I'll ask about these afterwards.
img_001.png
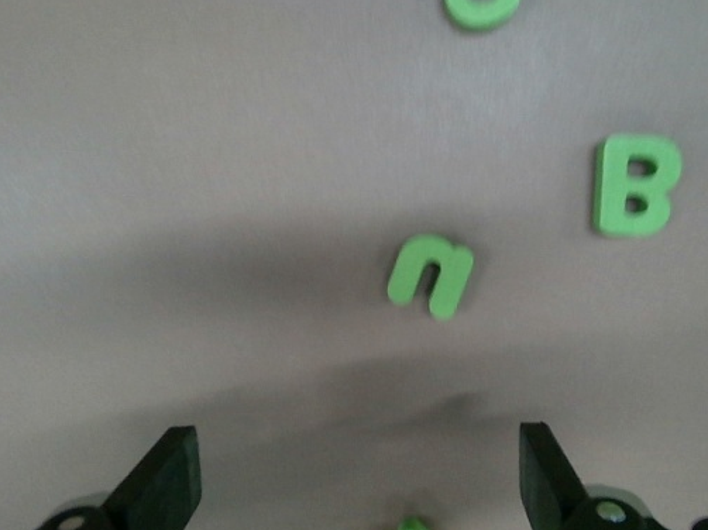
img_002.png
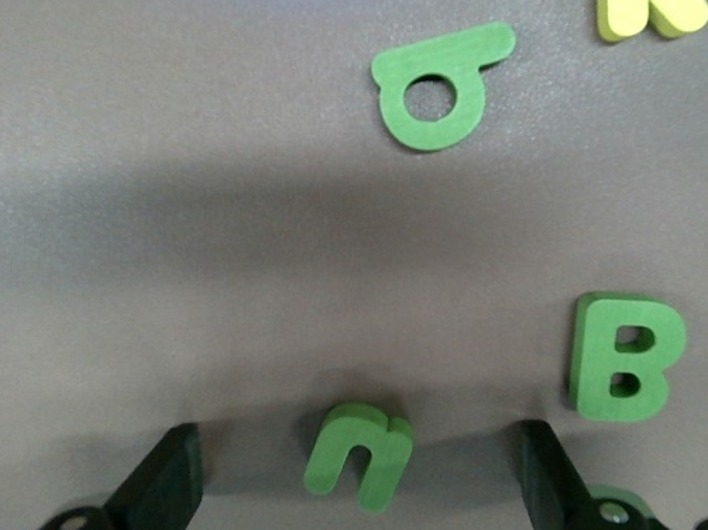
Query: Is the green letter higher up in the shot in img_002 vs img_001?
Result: No.
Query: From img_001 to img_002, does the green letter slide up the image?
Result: No.
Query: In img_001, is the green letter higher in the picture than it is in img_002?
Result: Yes.
